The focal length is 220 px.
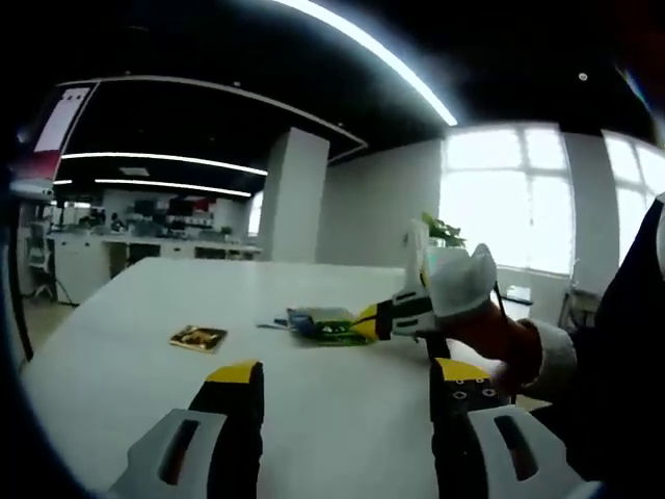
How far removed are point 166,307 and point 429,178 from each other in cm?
303.8

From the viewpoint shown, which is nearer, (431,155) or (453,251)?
(453,251)

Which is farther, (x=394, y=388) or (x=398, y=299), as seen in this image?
(x=398, y=299)

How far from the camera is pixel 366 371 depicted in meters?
0.220

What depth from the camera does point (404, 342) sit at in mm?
307

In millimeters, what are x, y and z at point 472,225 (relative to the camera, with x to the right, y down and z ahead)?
(1535, -447, 2280)

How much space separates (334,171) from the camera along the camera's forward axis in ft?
13.374

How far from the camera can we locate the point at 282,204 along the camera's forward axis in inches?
111.39

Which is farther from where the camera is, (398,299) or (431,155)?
(431,155)

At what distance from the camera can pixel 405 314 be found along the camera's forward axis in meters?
0.271

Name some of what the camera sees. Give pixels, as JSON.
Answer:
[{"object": "white desk", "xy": [125, 353]}]

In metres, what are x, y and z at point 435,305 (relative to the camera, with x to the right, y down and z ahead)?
(0.095, 0.043, 0.209)

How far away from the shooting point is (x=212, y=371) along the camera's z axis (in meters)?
0.166

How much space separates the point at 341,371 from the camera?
8.46 inches

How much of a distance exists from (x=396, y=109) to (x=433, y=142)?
703 mm

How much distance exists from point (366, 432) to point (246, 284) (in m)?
0.518

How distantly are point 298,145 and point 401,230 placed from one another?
1923 mm

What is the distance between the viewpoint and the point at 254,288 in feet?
1.710
